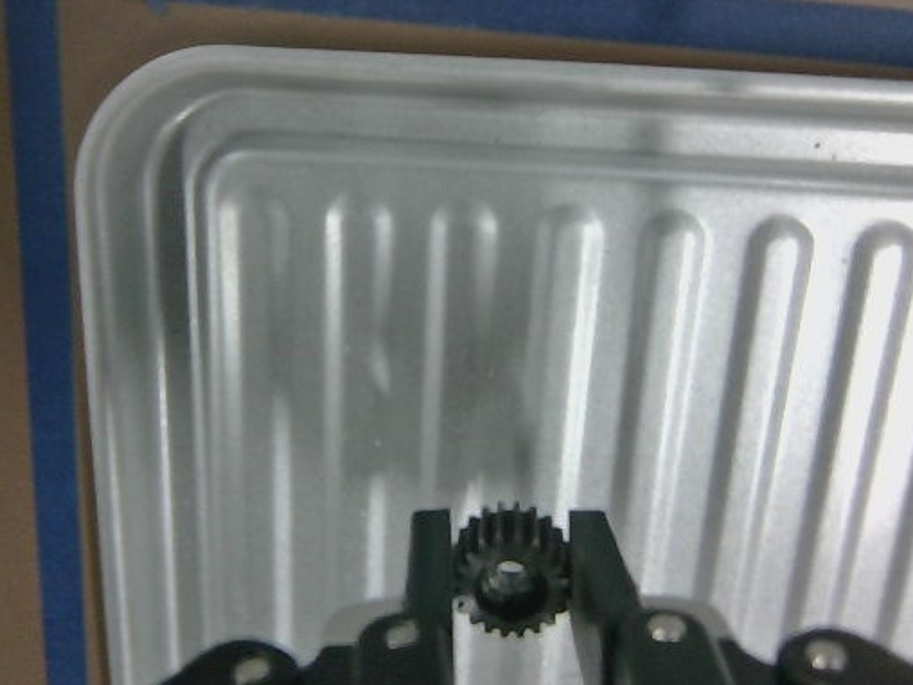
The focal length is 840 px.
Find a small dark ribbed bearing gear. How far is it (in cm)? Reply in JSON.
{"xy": [509, 551], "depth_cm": 14.9}
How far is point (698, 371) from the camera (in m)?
0.17
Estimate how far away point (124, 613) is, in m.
0.18
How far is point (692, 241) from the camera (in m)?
0.16
